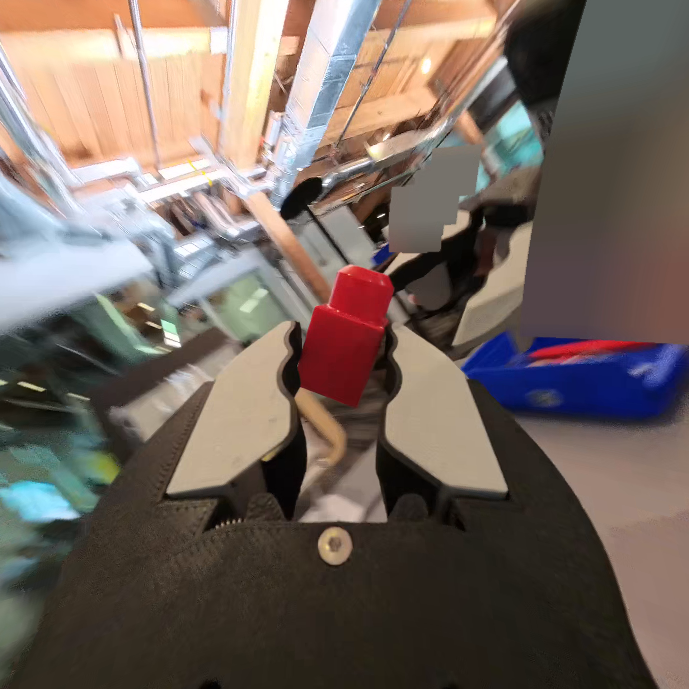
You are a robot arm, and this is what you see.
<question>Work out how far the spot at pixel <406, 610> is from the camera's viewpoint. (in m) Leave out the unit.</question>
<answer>0.04</answer>
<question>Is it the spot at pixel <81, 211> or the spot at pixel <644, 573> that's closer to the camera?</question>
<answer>spot at pixel <644, 573></answer>
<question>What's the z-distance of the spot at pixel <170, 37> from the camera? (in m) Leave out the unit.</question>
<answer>1.87</answer>
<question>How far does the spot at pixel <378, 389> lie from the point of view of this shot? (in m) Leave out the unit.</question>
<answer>3.61</answer>
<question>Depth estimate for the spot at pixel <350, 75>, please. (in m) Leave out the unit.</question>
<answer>3.72</answer>
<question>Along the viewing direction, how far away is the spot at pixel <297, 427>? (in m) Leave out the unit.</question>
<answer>0.08</answer>
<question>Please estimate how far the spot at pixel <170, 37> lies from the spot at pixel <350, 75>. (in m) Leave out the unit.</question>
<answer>2.65</answer>
